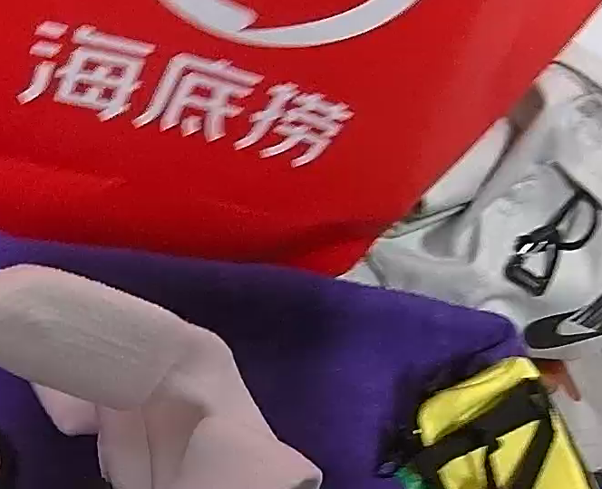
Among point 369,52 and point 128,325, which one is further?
point 369,52

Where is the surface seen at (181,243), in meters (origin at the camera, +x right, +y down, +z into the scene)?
(-0.043, -0.001, 0.198)

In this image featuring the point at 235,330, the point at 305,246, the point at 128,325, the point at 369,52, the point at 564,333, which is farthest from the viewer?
the point at 564,333

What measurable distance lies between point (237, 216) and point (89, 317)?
0.11m

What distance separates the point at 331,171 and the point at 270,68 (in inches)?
2.03

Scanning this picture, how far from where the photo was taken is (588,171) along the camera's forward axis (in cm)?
26.5

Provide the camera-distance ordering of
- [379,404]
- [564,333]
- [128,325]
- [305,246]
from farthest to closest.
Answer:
[564,333]
[379,404]
[305,246]
[128,325]

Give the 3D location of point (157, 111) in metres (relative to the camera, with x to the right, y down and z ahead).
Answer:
(-0.039, -0.039, 0.153)

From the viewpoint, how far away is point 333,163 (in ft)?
0.62

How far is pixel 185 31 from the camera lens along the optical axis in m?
0.14

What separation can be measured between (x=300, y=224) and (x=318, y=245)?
0.76 inches

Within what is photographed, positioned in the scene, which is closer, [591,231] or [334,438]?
[334,438]

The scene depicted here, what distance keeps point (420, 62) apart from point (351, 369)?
0.14 m

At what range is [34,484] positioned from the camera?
0.14 meters

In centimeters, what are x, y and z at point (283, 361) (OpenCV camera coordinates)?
(-0.7, 4.7, 22.0)

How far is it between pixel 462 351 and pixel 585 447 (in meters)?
0.20

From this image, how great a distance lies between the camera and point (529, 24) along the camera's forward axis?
0.16m

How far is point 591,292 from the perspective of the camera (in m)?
0.31

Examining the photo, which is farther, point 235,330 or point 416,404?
point 416,404

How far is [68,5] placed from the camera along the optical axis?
0.390 ft

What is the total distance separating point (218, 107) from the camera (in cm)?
15.8

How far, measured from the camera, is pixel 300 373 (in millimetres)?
225

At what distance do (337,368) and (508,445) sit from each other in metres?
0.08
